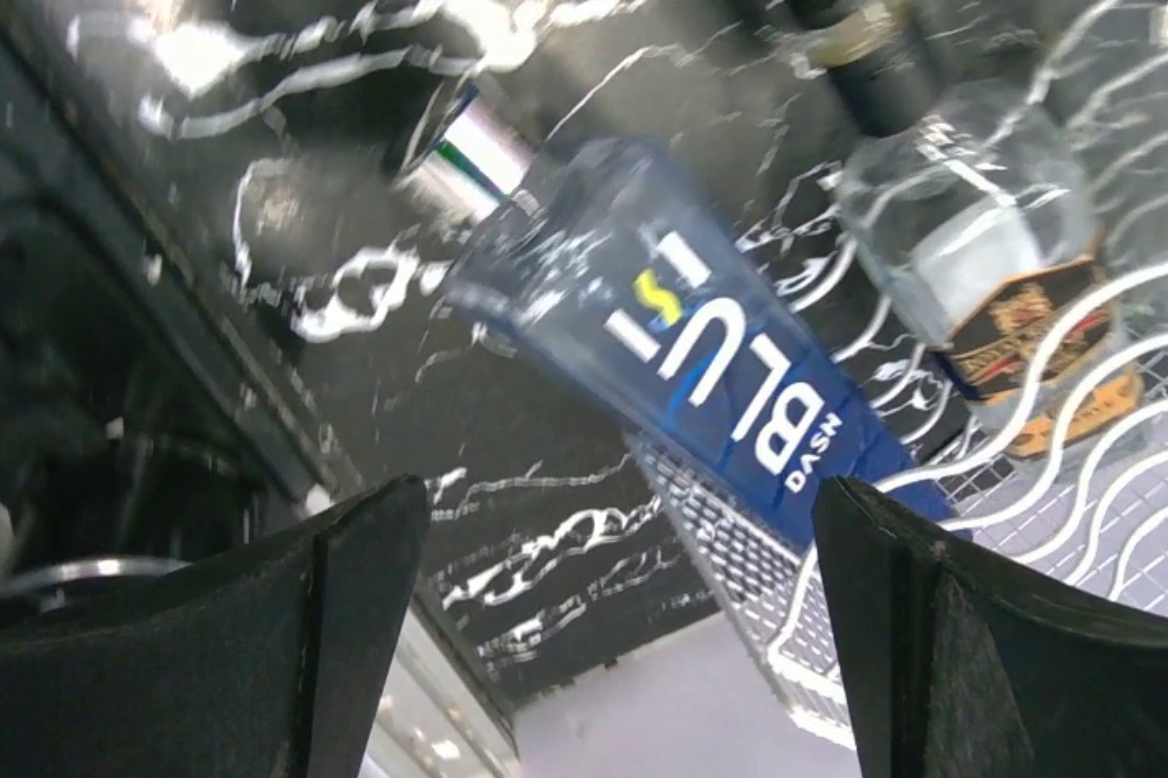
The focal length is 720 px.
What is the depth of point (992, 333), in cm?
24.3
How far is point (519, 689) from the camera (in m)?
0.401
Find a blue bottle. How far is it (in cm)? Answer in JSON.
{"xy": [602, 271], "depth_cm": 17.7}
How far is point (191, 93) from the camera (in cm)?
18.3
